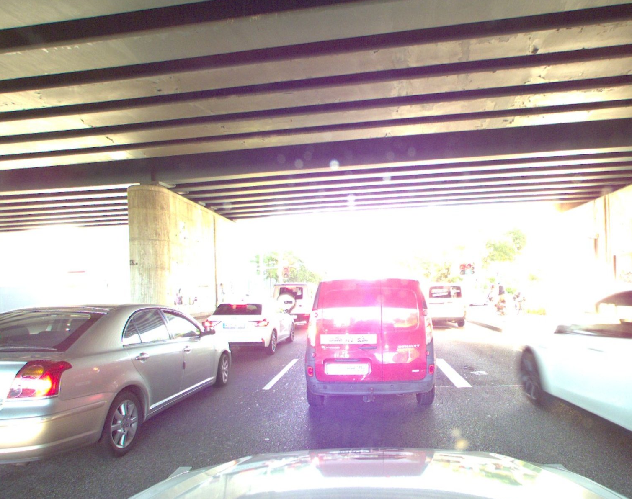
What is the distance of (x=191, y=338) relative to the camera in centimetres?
594

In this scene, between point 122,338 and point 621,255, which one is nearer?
point 122,338

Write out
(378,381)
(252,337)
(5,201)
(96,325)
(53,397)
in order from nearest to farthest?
(53,397) < (96,325) < (378,381) < (252,337) < (5,201)

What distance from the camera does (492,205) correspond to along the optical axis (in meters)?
17.8

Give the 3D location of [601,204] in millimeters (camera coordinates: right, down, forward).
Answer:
(10414, -1646, 13869)

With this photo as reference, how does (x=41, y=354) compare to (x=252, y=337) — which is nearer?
(x=41, y=354)

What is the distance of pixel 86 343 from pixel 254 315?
6365mm

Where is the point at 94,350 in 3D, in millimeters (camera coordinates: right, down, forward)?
(-1969, 920, 3874)

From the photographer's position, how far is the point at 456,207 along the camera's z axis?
60.1 feet

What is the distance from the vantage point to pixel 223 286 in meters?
18.1

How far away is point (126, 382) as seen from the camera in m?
4.08

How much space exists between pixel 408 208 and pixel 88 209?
538 inches

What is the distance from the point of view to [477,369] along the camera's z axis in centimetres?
739

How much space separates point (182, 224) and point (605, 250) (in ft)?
49.1

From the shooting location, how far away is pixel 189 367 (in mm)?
5449

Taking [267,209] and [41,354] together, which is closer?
[41,354]

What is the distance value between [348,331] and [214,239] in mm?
13362

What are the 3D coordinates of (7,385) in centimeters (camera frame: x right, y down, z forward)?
(-230, 103, 329)

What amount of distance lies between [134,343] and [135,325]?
7.6 inches

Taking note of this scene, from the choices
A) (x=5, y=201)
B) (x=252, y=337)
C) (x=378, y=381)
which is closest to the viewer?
(x=378, y=381)

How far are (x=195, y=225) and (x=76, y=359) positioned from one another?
41.1 feet

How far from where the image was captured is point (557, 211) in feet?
58.6

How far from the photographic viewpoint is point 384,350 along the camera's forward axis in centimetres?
501
